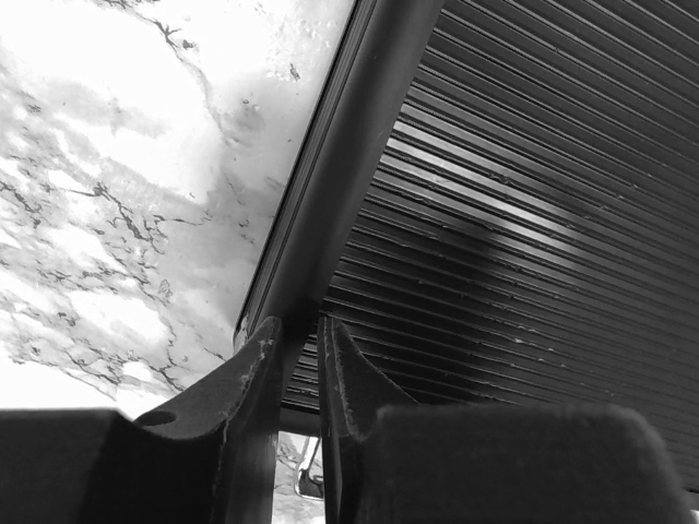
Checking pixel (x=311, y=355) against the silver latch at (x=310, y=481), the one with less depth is pixel (x=311, y=355).
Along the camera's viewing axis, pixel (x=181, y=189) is 0.191 metres out.
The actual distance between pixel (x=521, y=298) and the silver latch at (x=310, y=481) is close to 0.152 metres.
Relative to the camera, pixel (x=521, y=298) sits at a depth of 0.172 metres.
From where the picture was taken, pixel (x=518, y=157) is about 0.157 metres away.
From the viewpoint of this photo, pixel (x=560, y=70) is 0.152 metres away.
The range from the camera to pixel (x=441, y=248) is 0.159 metres.
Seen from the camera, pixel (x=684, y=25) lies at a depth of 0.161 metres.
